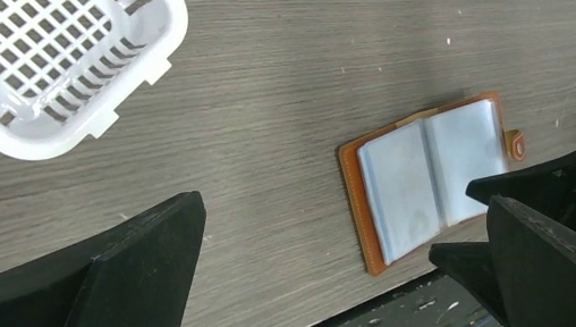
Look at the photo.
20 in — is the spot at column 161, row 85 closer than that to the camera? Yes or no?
yes
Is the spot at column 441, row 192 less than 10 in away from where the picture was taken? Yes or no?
no
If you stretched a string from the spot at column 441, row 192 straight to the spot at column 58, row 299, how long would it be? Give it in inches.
13.6 in
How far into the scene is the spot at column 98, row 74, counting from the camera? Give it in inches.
10.4 in
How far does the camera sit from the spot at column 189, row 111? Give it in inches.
11.5 in
